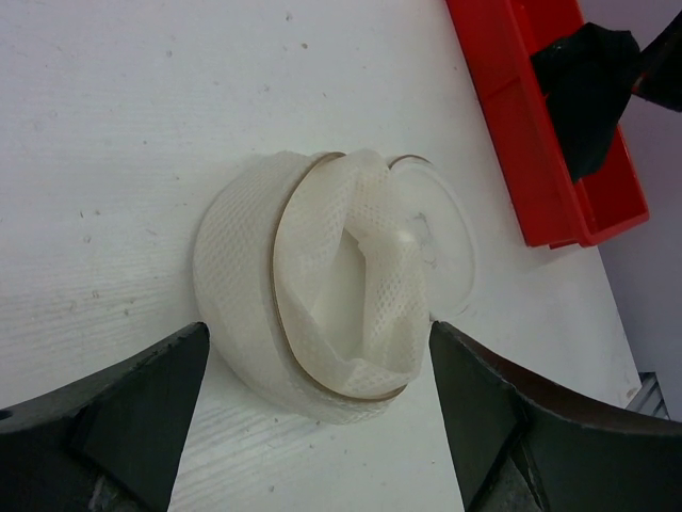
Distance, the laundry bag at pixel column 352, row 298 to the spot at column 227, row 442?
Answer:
13.8 centimetres
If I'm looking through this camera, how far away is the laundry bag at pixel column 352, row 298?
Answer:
33.2 centimetres
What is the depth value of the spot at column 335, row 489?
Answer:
28.3 centimetres
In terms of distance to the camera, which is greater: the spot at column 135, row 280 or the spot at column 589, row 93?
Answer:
the spot at column 589, row 93
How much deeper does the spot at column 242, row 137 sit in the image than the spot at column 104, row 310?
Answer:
8.0 centimetres
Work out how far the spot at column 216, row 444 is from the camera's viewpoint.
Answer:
24.1 centimetres
